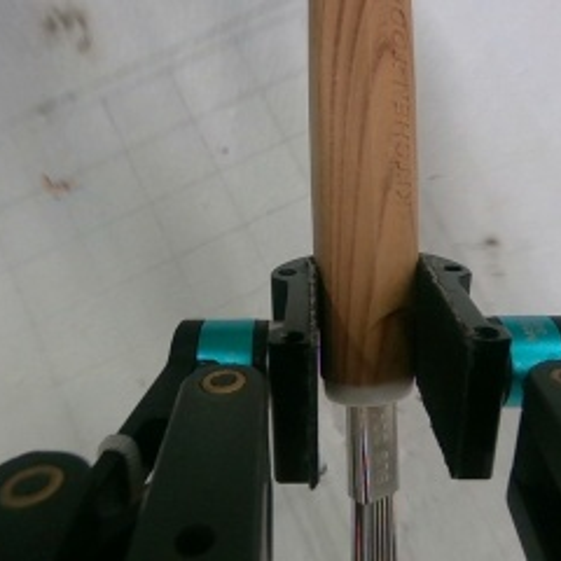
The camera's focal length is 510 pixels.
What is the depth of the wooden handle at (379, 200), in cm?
9.7
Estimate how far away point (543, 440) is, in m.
0.064
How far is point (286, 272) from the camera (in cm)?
10.3
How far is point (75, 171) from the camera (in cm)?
16.2
